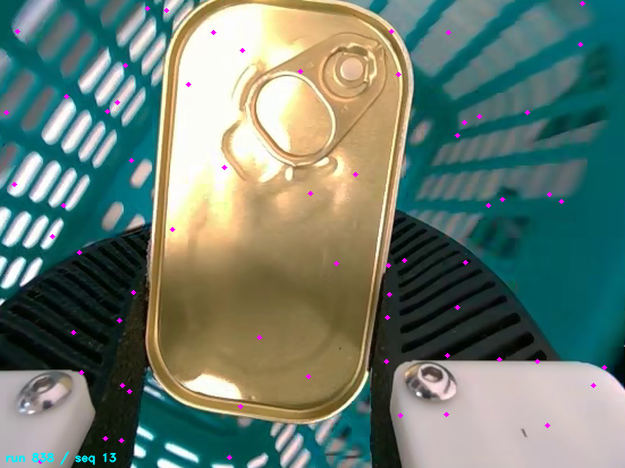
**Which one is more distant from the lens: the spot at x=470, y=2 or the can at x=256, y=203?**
the spot at x=470, y=2

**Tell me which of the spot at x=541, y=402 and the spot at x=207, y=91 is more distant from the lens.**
the spot at x=207, y=91

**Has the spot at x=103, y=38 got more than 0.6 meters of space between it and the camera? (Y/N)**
N

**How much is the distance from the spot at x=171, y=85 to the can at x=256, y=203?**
approximately 0.032 meters

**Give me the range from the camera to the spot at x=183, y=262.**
approximately 0.099 meters

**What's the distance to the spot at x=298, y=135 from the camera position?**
approximately 0.096 meters

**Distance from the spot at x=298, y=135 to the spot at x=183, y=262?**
approximately 0.038 meters

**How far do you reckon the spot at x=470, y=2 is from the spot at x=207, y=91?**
approximately 0.222 meters

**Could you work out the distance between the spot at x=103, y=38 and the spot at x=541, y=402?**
approximately 0.252 meters

